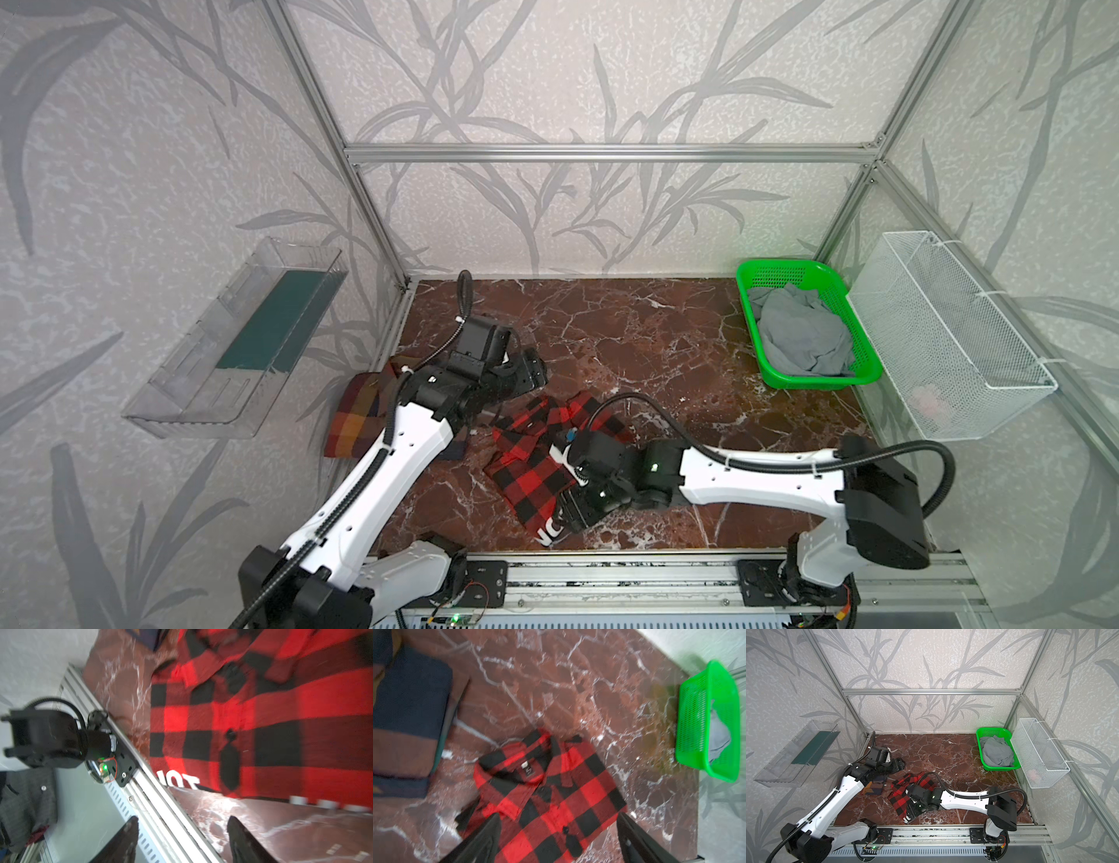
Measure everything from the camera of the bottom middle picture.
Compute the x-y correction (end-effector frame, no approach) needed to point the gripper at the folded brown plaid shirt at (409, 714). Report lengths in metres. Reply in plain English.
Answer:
Go 0.203 meters left and 0.043 meters up.
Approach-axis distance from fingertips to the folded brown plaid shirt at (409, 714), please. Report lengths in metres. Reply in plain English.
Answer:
0.120 meters more.
